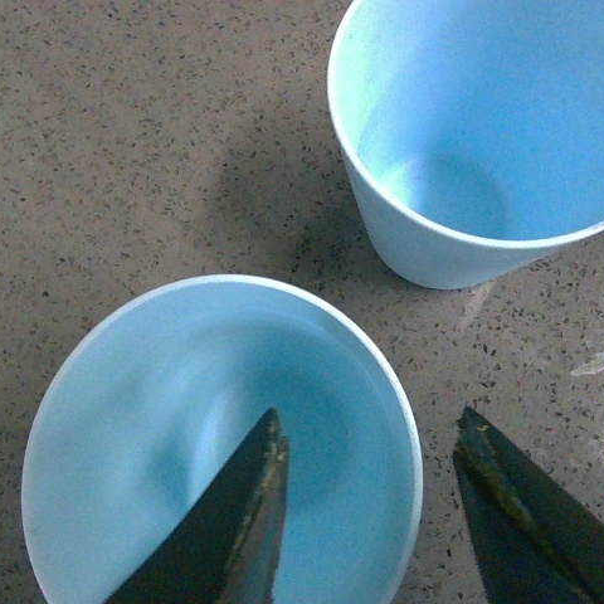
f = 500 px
### How far must the arm move sideways so the gripper is aligned with the cup near x=507, y=128?
5.6 cm right

### How far ahead of the fingertips is the cup near x=507, y=128, measured along the gripper's pointing direction?
9.8 cm

### Is moving up or moving down in the wrist cam view what aims the gripper at the cup near x=507, y=128?
Up

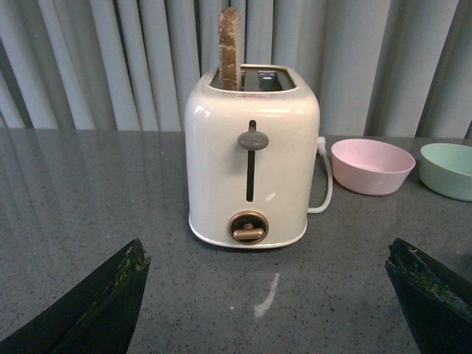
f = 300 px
### How far must the arm move sideways so the gripper is aligned with the pink bowl near x=364, y=177?
16.3 cm right

### How far ahead of the fingertips is the cream toaster near x=251, y=136, measured along the gripper's pointing direction?
12.6 cm

